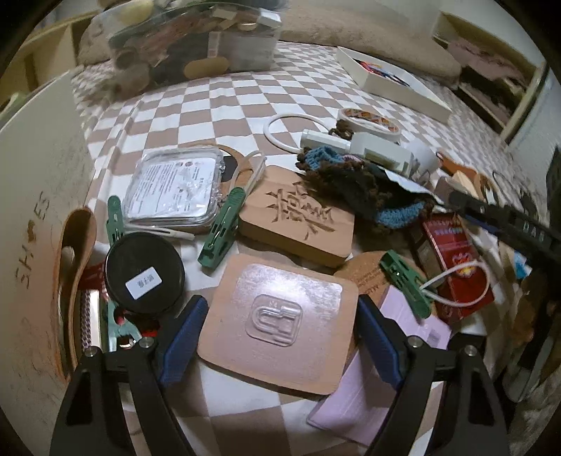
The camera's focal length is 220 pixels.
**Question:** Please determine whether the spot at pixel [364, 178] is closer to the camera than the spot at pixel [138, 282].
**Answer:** No.

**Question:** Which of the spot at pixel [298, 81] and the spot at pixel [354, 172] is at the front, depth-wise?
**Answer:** spot at pixel [354, 172]

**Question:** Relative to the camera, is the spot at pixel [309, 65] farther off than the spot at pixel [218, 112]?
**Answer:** Yes.

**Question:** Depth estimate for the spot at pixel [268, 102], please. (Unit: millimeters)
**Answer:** 247

